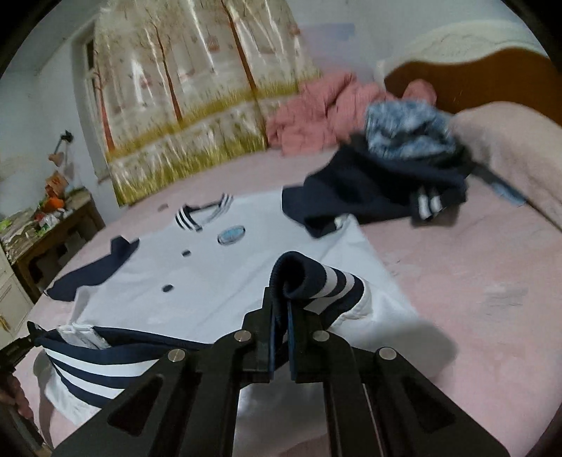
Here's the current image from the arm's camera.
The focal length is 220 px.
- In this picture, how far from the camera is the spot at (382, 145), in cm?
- About 35.9 centimetres
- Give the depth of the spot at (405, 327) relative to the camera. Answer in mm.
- About 151 millimetres
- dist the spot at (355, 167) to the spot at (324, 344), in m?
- About 0.378 metres
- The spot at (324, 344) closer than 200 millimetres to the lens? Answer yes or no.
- Yes
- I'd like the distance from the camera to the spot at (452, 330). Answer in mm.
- About 136 millimetres
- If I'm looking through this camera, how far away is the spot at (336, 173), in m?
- About 0.413 metres
